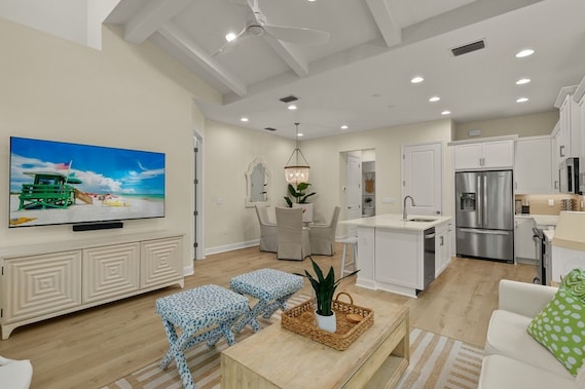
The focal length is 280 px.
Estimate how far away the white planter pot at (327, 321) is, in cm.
154.9
